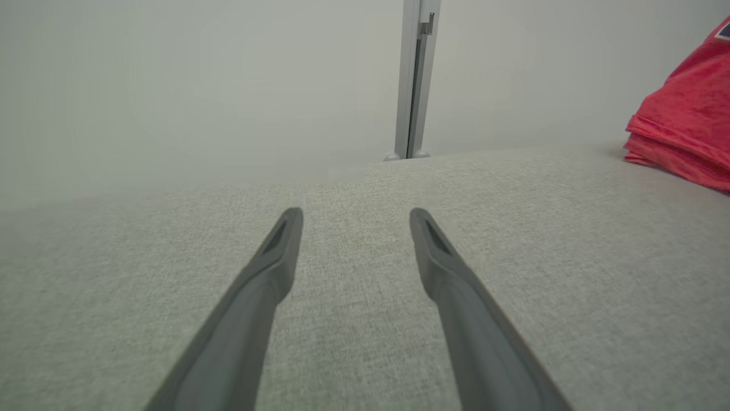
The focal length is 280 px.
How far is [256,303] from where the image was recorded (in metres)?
0.067

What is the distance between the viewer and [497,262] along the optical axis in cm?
15.6

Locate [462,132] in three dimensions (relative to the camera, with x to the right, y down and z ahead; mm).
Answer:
(223, -143, 629)

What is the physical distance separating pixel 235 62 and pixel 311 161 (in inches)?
8.69

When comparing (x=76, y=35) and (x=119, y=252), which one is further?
(x=76, y=35)

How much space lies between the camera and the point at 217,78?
1.550 feet

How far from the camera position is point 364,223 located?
0.193 metres

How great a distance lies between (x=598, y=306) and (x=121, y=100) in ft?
2.155

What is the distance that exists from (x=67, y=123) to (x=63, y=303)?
1.683ft

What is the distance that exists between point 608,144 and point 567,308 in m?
0.307

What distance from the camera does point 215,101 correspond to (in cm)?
49.0

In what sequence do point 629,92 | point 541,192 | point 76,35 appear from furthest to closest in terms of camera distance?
point 629,92 → point 76,35 → point 541,192

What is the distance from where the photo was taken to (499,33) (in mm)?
530

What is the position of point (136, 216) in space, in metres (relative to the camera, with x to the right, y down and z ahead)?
(-0.179, 0.016, 0.214)

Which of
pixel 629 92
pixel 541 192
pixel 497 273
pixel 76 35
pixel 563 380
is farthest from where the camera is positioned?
pixel 629 92

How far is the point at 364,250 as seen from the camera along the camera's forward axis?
0.168m

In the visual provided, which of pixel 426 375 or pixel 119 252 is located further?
pixel 119 252

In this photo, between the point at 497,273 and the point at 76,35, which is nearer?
the point at 497,273

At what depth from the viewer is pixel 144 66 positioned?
44.2cm

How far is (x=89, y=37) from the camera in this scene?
40.6cm

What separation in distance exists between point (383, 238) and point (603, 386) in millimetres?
119

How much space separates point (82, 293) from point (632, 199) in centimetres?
37.2

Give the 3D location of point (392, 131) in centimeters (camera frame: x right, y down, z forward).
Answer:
(6.0, -13.6, 58.9)
